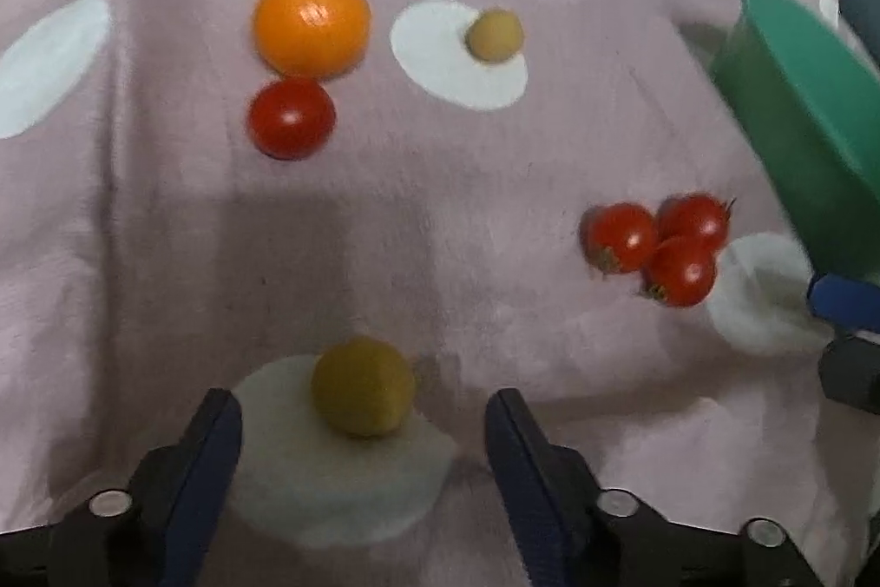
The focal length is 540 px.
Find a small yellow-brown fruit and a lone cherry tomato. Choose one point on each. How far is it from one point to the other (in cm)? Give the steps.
Small yellow-brown fruit: pixel (362, 385), depth: about 13.9 cm
Lone cherry tomato: pixel (292, 117), depth: about 17.4 cm
Difference across the image: about 8.5 cm
Depth difference = 17.4 - 13.9 = 3.5 cm
Distance = sqrt(difference across the image^2 + depth difference^2) = sqrt(8.5^2 + 3.5^2) = 9.2 cm
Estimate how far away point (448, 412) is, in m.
0.158
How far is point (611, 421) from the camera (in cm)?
13.9
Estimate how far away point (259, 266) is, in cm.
16.8
